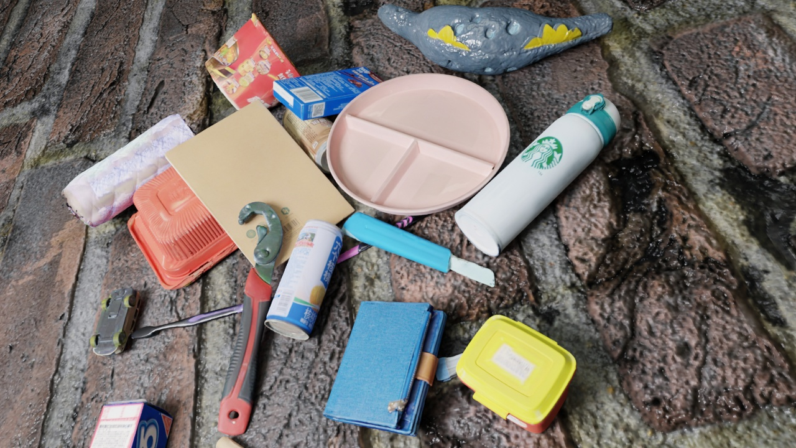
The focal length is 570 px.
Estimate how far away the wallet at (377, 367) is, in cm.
59.0
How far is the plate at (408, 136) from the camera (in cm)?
71.8
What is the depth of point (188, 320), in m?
0.701
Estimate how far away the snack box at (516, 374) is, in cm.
52.3
